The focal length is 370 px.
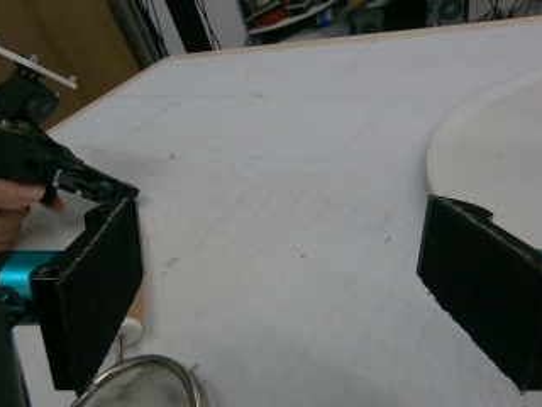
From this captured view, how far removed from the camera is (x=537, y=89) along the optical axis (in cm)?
23.8

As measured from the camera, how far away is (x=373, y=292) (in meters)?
0.173

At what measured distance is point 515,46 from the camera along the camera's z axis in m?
0.313

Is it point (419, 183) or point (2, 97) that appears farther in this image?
point (2, 97)

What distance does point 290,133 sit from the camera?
0.311m

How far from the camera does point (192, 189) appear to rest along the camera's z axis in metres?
0.288

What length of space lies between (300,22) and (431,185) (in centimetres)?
278.1

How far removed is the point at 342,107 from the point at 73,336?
29.2 centimetres

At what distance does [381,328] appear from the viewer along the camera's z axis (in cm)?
15.9

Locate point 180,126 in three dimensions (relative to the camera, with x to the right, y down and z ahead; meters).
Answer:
(-0.100, -0.085, 0.398)

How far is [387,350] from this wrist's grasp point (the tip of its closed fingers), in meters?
0.080

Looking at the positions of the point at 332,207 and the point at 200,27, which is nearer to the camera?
the point at 332,207

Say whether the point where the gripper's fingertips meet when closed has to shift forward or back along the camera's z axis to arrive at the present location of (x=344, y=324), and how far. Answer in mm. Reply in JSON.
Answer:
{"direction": "forward", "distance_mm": 52}

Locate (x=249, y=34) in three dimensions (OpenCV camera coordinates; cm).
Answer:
(-15.7, -122.1, 265.3)

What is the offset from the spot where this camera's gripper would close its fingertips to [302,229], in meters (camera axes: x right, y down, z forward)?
(0.018, 0.009, 0.105)

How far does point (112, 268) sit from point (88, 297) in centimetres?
1.1

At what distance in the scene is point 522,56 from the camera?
29.8 centimetres

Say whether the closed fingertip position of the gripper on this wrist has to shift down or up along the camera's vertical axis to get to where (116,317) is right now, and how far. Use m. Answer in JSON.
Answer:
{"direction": "down", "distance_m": 0.020}

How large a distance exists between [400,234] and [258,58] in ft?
1.263

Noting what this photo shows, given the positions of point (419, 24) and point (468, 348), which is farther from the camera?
point (419, 24)

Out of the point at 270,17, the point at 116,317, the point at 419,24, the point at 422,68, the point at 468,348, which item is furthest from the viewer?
the point at 270,17

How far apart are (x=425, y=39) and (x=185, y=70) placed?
346mm

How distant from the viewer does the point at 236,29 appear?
245.0 centimetres

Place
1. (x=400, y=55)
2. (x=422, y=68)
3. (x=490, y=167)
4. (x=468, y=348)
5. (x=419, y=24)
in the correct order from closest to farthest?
(x=468, y=348) < (x=490, y=167) < (x=422, y=68) < (x=400, y=55) < (x=419, y=24)

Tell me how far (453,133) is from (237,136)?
17.8 centimetres

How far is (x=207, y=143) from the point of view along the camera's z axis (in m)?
0.345

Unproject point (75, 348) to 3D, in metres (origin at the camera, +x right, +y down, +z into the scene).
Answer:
(-0.037, 0.027, 0.066)
